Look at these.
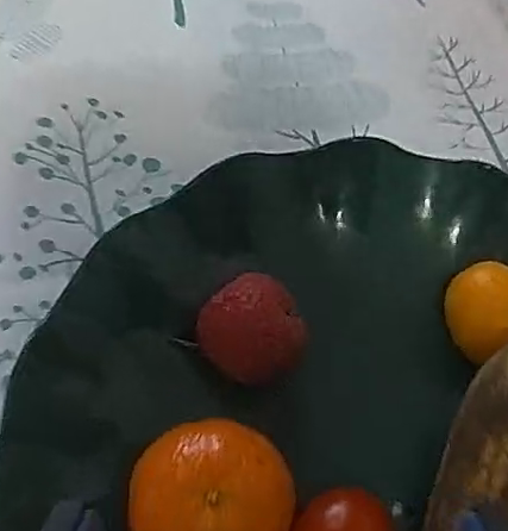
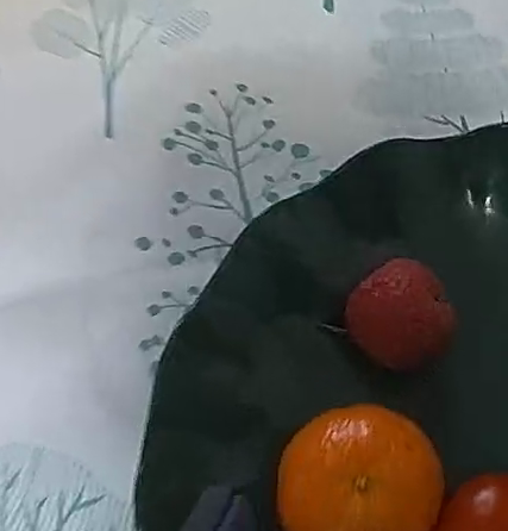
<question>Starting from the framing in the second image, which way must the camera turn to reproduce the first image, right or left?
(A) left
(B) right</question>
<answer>B</answer>
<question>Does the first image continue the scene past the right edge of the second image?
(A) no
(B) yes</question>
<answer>B</answer>
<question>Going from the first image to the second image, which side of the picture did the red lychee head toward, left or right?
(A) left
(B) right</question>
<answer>B</answer>
